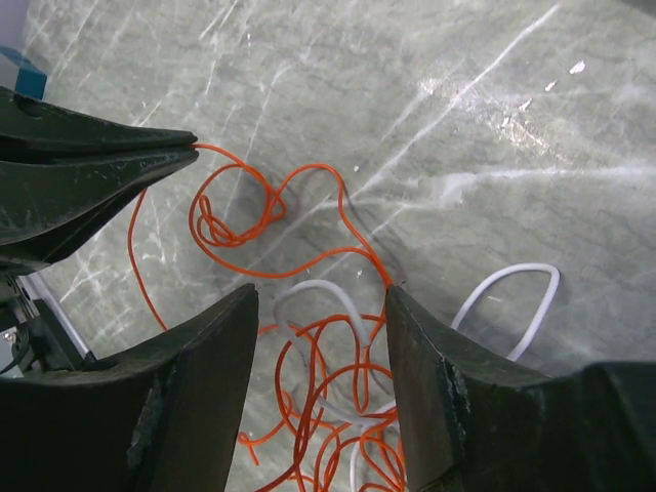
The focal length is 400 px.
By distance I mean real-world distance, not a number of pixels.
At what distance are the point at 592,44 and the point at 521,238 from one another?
0.073 meters

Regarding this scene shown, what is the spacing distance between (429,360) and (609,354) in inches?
4.10

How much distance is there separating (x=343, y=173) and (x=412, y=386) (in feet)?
0.401

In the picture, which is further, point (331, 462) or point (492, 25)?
point (331, 462)

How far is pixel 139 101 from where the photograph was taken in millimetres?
270

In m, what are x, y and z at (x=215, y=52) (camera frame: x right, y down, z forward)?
(-0.070, -0.112, 0.233)

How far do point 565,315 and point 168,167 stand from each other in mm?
171

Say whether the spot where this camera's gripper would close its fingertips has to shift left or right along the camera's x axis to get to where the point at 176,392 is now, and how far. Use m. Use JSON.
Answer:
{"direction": "left", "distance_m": 0.024}

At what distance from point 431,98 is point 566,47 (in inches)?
2.04

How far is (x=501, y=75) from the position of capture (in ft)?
0.517

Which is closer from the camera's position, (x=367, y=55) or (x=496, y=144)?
(x=496, y=144)

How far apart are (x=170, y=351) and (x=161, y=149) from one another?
4.46 inches

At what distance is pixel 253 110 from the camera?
0.221 m

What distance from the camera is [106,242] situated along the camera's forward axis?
0.983 ft

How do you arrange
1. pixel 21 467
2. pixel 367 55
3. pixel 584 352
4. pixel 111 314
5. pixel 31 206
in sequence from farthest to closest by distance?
pixel 111 314 → pixel 367 55 → pixel 584 352 → pixel 31 206 → pixel 21 467

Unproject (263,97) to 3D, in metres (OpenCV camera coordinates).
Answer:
(-0.039, -0.079, 0.217)

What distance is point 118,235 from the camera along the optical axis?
29.1cm

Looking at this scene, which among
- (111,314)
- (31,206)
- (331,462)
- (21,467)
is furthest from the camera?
(111,314)

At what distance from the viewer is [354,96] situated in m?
0.190

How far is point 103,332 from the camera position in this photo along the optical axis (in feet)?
1.013

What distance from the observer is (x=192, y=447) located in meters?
0.081

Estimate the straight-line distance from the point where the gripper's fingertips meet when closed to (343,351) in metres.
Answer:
0.063

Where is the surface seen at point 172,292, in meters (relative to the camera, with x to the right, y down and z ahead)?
(-0.107, 0.032, 0.264)

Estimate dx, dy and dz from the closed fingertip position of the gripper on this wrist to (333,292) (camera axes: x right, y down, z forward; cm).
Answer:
(0.4, 0.6, 5.3)

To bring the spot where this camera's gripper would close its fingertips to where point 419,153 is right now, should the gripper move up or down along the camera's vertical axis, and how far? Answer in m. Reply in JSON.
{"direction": "up", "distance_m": 0.058}

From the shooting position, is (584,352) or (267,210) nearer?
(584,352)

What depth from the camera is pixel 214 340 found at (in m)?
0.094
